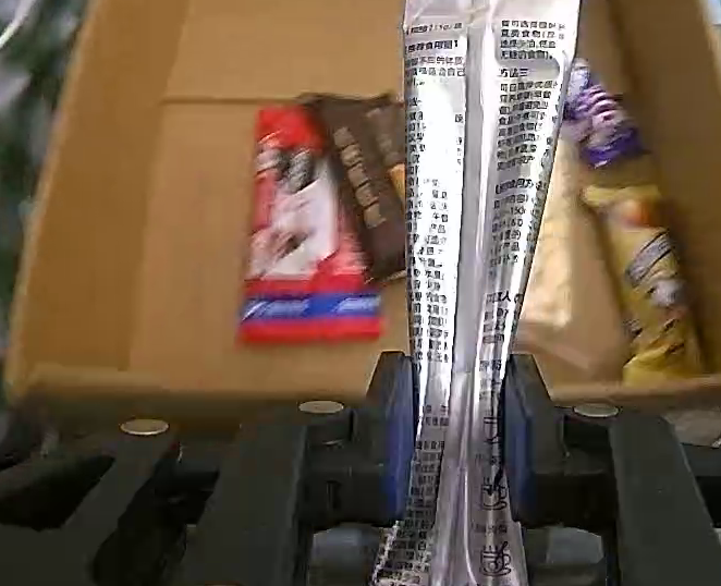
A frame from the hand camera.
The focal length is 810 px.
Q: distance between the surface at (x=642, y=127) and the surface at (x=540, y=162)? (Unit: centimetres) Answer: 29.5 centimetres
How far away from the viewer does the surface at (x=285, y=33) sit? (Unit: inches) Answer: The depth is 18.3 inches.
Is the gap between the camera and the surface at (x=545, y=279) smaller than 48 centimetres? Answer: yes
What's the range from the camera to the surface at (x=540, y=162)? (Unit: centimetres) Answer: It's roughly 15.5 centimetres from the lens.
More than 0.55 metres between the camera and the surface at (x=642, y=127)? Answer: no
